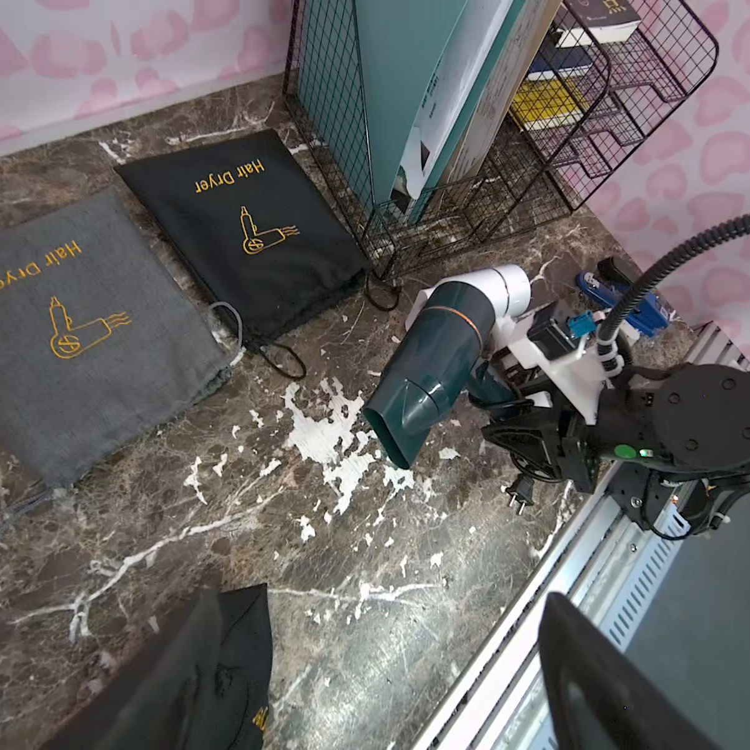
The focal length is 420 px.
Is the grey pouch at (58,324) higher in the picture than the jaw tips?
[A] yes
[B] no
A
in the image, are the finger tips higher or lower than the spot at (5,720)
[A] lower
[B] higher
B
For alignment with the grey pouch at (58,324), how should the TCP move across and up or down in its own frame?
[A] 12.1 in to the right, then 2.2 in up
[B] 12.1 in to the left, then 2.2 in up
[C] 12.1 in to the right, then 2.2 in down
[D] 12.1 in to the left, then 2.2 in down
D
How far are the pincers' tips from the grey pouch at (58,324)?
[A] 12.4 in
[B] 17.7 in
B
